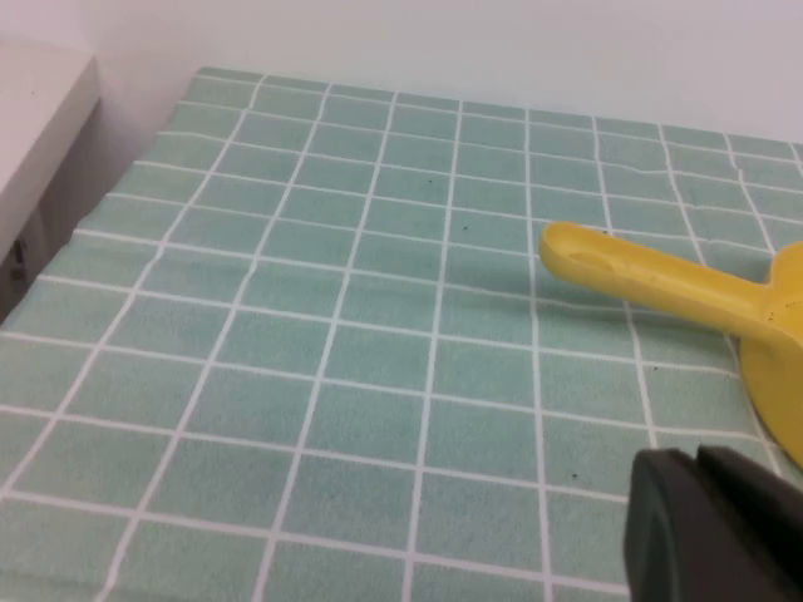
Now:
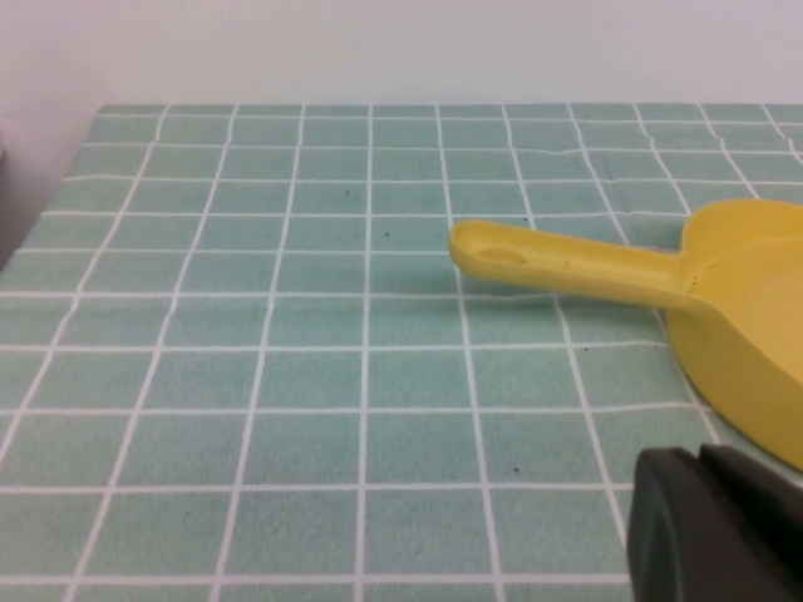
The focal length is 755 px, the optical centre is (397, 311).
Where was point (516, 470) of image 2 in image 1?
[574, 476]
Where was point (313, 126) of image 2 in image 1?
[402, 113]
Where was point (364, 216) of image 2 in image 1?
[444, 207]
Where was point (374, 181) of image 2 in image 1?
[457, 175]
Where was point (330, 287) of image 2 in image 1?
[405, 272]
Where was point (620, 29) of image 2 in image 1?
[724, 57]
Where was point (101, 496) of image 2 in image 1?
[168, 438]
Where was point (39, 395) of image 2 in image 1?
[118, 334]
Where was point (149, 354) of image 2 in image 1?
[226, 310]
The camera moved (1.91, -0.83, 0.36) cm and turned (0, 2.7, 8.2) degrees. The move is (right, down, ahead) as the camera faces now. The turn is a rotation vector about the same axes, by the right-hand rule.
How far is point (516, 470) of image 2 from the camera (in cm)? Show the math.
In image 1: (574, 476)
Lens distortion: small
Corrected for the turn = (574, 476) rotated by (0, -2.7, -8.2) degrees = (558, 450)
Disparity in x = 558 - 516 = 42 px
Pixels from centre = 558 - 397 = 161 px
Depth = (focal length * move right - pixels from centre * move ahead) / disparity = (755 * 1.91 - 161 * 0.36) / 42 = (1442.05 - 57.96) / 42 = 1384.09 / 42 = 33.0 cm
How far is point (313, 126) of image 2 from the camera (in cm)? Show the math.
In image 1: (402, 113)
Lens distortion: small
Corrected for the turn = (402, 113) rotated by (0, -2.7, -8.2) degrees = (338, 117)
Disparity in x = 338 - 313 = 25 px
Pixels from centre = 338 - 397 = -59 px
Depth = (focal length * move right - pixels from centre * move ahead) / disparity = (755 * 1.91 - (-59) * 0.36) / 25 = (1442.05 - (-21.24)) / 25 = 1463.29 / 25 = 58.5 cm
